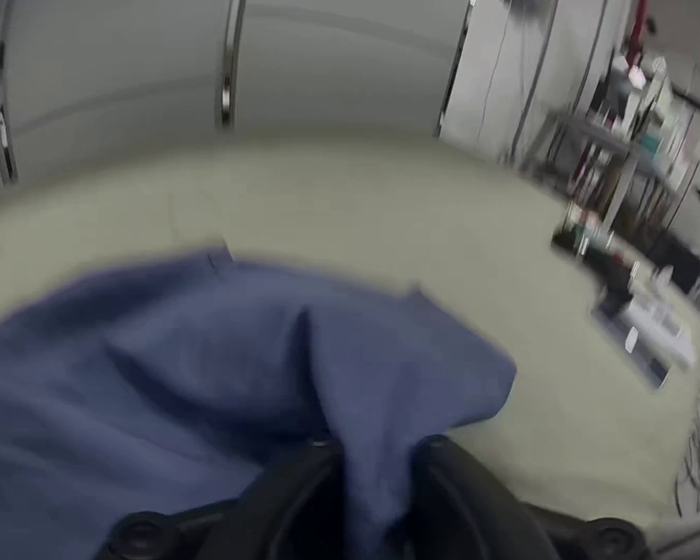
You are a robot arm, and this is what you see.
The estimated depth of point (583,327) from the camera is 272 mm.
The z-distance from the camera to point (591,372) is 222 mm.
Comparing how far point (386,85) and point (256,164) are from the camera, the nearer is point (256,164).
